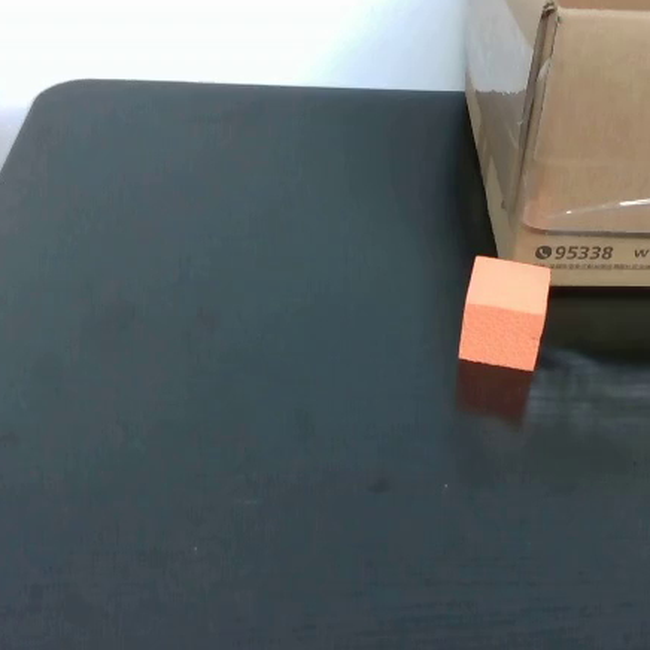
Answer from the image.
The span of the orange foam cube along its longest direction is 5cm.
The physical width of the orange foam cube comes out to 4cm.
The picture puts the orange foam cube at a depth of 42cm.
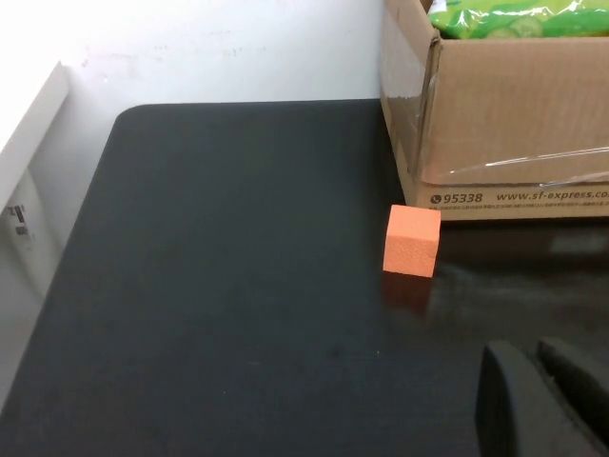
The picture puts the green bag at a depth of 48cm.
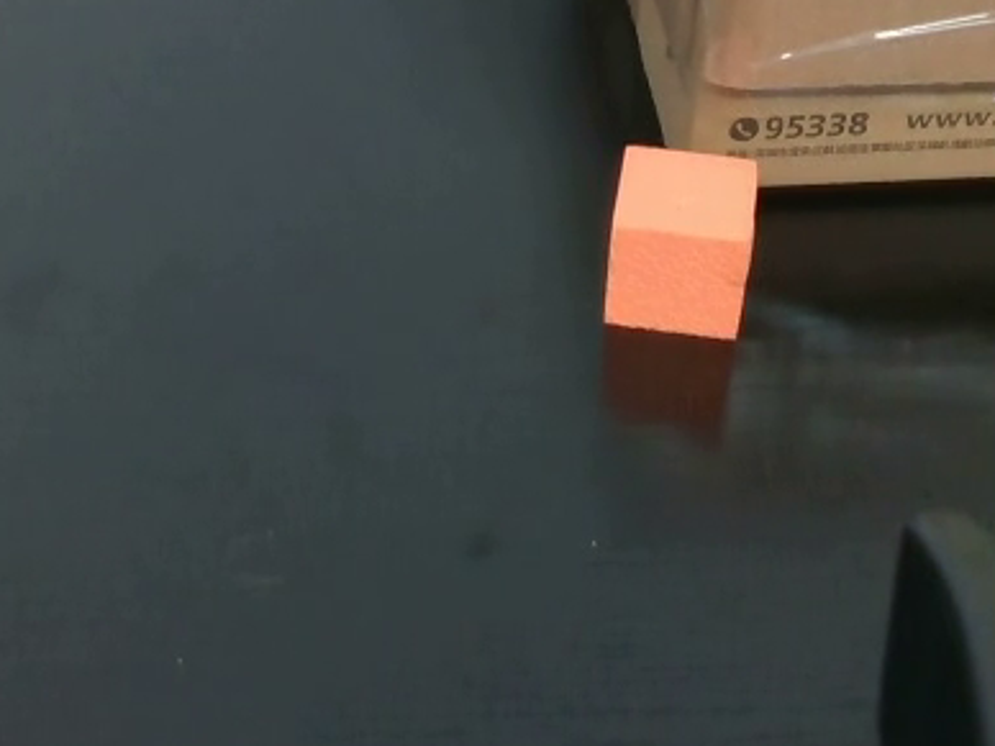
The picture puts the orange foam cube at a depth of 41cm.
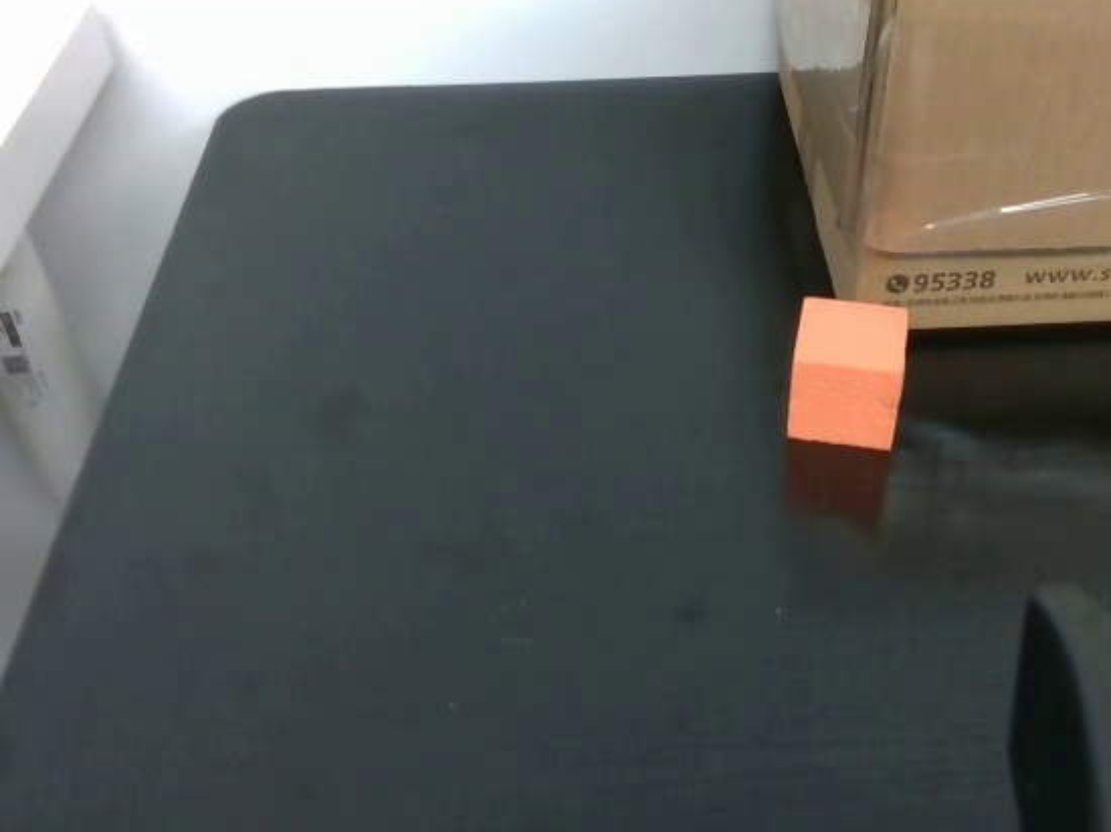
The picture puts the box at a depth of 41cm.
